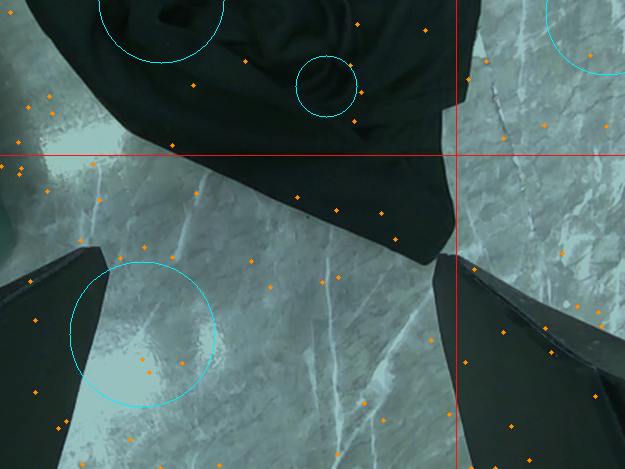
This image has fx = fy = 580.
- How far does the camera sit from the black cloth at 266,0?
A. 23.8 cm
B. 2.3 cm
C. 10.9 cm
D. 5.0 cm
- A. 23.8 cm
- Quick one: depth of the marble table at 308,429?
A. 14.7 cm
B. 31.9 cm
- B. 31.9 cm
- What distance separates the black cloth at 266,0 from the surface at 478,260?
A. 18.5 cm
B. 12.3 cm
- A. 18.5 cm
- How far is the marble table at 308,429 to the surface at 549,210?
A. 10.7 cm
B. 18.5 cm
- B. 18.5 cm
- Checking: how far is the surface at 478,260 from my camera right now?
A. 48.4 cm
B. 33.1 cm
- B. 33.1 cm
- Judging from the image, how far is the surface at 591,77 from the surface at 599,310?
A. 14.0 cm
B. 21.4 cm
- A. 14.0 cm
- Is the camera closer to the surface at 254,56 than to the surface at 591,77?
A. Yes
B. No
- A. Yes
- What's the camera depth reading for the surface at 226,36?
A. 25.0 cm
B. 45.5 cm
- A. 25.0 cm
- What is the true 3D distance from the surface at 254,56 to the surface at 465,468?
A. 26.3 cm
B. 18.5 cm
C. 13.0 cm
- A. 26.3 cm
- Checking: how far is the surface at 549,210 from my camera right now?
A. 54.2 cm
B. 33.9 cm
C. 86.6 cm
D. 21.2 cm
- B. 33.9 cm
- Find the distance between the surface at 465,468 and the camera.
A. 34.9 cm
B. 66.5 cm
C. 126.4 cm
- A. 34.9 cm
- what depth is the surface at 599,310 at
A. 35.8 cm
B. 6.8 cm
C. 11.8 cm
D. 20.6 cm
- A. 35.8 cm
